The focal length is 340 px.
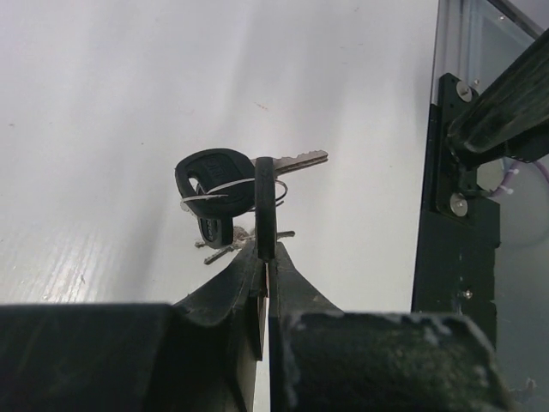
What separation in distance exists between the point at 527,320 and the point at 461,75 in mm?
341

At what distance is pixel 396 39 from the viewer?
1.387 ft

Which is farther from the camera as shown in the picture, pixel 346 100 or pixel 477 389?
pixel 346 100

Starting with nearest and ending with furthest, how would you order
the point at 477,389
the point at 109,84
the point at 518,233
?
the point at 477,389
the point at 109,84
the point at 518,233

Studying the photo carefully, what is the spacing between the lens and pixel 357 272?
1.085ft

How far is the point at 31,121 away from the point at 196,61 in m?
0.14

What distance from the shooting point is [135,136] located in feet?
0.86

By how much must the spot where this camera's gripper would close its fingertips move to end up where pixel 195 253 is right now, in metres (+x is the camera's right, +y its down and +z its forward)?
(-0.061, 0.019, 0.116)

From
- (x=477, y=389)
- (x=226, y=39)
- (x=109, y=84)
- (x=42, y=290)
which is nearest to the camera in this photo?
(x=477, y=389)

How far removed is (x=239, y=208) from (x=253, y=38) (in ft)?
0.90

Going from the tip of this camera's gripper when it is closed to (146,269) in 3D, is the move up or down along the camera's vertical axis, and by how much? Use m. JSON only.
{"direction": "down", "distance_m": 0.028}

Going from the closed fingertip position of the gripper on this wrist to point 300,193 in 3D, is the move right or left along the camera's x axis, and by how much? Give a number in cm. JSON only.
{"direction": "right", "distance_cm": 2.6}

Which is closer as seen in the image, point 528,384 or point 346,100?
point 346,100

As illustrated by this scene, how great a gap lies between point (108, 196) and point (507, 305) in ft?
1.54

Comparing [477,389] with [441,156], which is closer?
[477,389]

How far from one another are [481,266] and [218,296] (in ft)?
1.38

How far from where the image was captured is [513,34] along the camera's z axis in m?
0.56

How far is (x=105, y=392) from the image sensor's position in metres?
0.03

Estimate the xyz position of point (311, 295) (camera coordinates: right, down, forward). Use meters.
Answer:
(0.009, 0.022, 0.085)

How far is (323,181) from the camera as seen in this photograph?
333mm

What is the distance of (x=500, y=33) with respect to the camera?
54.3cm

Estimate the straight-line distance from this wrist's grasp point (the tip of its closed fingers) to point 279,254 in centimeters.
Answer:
2.8

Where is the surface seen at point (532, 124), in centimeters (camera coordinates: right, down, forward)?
(24.2, -8.0, 31.6)

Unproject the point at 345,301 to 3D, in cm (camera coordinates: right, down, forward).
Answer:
(6.4, 8.8, 31.8)

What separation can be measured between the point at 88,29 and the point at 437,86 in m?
0.40

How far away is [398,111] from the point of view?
0.40m

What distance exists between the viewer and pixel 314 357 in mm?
30
